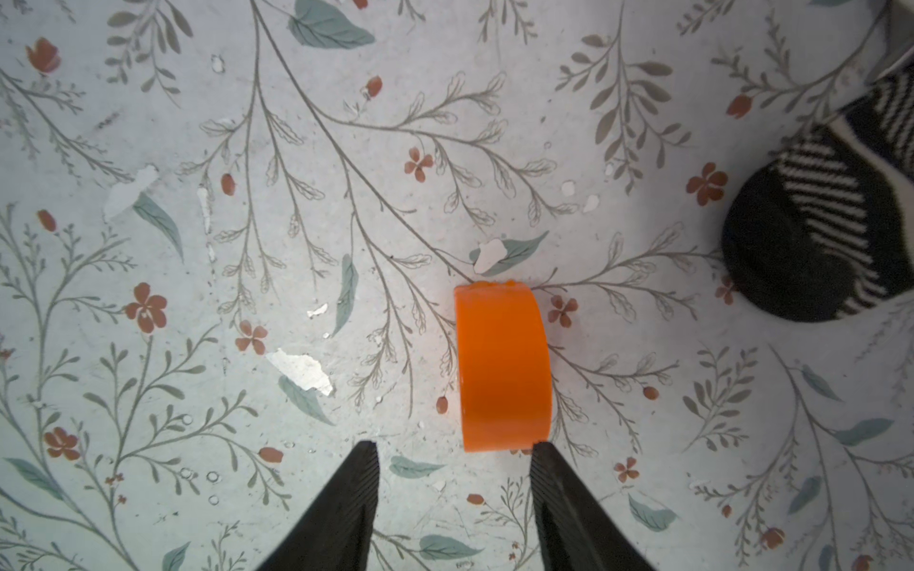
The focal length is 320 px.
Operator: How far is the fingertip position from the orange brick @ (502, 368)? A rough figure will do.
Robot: 3 centimeters
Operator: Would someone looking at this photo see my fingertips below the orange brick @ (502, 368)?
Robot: yes
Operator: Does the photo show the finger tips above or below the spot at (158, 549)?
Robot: above
